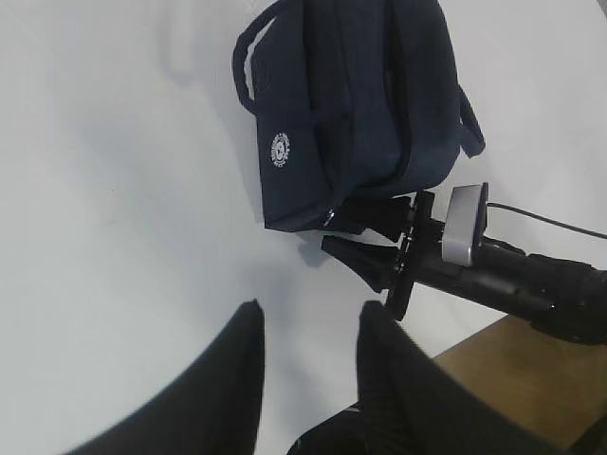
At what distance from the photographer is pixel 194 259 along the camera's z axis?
477mm

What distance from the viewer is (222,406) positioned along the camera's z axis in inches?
2.88

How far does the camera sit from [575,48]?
662 mm

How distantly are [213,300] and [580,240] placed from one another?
1.700ft

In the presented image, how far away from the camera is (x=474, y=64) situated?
59.8 centimetres

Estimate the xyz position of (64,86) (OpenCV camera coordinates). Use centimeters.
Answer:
(-22.8, -12.0, 45.0)

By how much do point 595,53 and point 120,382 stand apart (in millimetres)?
742

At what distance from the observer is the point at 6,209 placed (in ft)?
1.402

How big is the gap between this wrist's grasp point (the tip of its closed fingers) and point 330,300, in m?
0.411

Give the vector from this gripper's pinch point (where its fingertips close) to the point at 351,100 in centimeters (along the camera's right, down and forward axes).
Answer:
(2.9, -10.5, 18.5)

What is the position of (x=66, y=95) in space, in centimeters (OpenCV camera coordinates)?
(-22.6, -11.2, 45.0)

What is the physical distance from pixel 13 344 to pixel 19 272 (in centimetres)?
6.4

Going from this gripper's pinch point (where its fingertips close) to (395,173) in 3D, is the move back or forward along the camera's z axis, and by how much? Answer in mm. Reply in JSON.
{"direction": "forward", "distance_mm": 208}

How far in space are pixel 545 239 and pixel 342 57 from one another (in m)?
0.475

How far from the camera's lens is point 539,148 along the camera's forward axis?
625mm

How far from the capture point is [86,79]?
45.7 centimetres

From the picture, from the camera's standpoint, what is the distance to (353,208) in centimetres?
40.4

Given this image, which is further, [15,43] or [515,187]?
[515,187]

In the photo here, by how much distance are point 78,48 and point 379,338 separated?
18.50 inches

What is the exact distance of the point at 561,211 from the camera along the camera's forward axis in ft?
2.072

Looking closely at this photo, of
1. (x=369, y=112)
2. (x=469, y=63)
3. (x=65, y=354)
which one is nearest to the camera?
(x=369, y=112)

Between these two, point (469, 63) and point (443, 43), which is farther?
point (469, 63)

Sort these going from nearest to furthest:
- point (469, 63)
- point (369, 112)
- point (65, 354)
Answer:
1. point (369, 112)
2. point (65, 354)
3. point (469, 63)

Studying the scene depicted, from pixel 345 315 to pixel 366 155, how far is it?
0.266 metres

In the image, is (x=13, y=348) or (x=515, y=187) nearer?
(x=13, y=348)

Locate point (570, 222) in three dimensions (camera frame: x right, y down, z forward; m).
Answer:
(0.360, 0.014, 0.635)

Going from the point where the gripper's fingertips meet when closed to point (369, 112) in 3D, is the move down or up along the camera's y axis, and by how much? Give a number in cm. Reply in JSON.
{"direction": "up", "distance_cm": 9.8}
